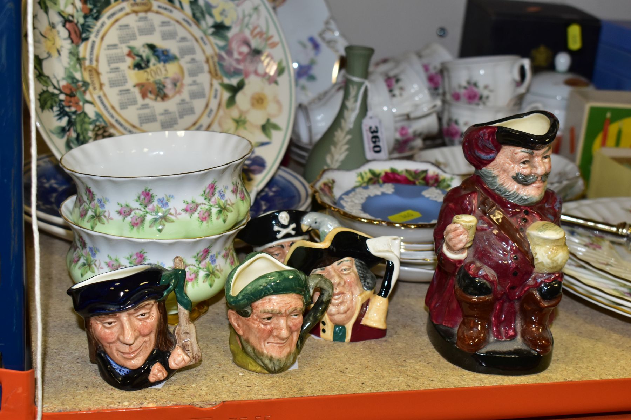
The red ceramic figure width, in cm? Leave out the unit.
10.5

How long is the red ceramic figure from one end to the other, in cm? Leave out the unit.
20.6

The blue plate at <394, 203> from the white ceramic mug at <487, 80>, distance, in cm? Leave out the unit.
29.8

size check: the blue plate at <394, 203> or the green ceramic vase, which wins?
green ceramic vase

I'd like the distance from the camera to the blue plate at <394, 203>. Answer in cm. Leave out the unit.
98.8

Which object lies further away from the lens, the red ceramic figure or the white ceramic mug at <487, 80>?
white ceramic mug

